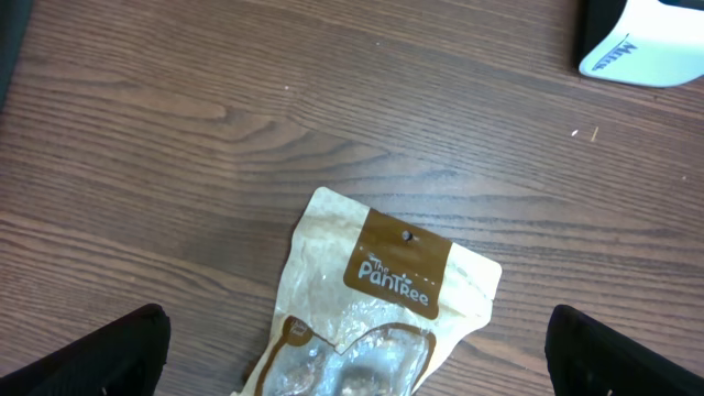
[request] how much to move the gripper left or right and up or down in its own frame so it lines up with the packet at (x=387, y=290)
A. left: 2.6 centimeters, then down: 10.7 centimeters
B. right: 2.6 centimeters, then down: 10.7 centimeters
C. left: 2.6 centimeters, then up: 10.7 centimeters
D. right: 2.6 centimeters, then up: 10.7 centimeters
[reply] B
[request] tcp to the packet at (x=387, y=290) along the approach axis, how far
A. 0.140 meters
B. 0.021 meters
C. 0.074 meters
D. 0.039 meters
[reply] A
